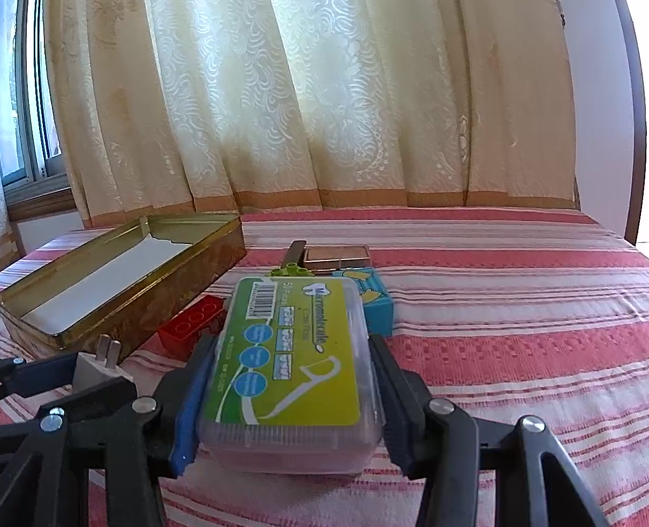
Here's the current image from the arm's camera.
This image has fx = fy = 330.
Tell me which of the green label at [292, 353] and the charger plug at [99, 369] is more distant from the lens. The charger plug is more distant.
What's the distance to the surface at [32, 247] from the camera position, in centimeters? 76 centimeters or so.
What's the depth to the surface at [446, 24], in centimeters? Maybe 40 centimeters.
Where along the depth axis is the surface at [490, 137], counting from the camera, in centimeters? Approximately 48 centimeters.
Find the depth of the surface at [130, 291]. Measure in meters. Somewhere near 0.24 meters.
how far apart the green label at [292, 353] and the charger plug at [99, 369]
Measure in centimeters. Just about 11 centimeters.
